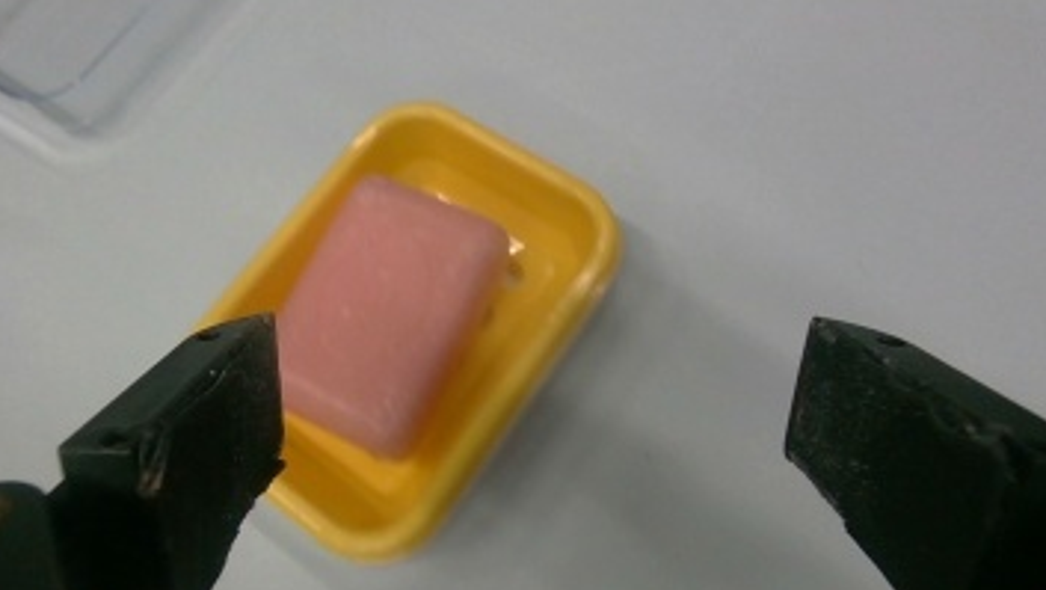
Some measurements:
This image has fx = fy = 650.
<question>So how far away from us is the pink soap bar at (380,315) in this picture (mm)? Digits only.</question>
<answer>184</answer>
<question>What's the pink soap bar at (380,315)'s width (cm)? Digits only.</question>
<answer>5.3</answer>
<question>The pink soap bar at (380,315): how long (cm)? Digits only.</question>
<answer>7.4</answer>
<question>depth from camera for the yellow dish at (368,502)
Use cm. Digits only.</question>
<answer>19.7</answer>
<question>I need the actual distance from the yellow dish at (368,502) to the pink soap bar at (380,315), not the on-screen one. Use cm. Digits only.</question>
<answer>5.9</answer>
